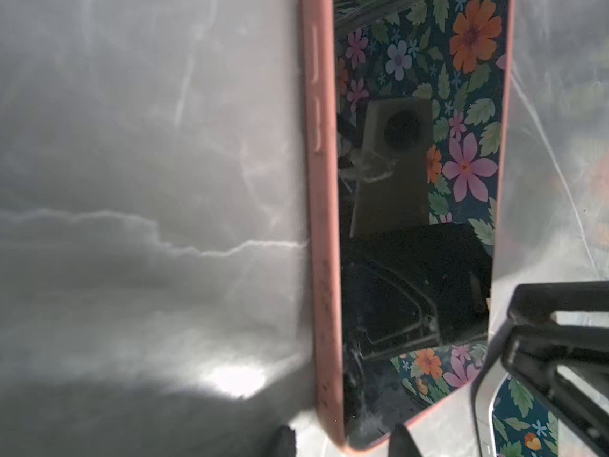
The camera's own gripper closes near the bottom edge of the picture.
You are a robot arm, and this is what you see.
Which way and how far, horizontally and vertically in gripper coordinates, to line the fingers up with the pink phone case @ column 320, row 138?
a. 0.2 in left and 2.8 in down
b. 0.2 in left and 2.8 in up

b. 0.2 in left and 2.8 in up

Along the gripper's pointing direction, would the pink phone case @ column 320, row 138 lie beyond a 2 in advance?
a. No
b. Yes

a. No

